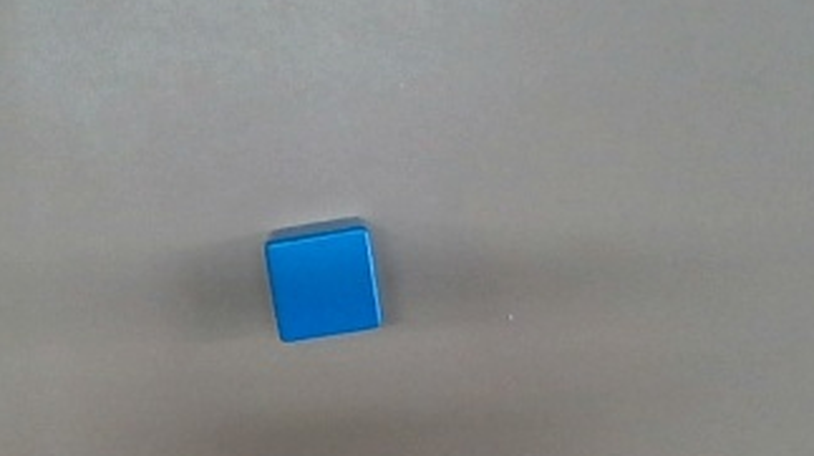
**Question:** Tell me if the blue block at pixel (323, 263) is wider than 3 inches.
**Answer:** no

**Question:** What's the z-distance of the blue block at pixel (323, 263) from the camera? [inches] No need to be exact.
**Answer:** 18 inches

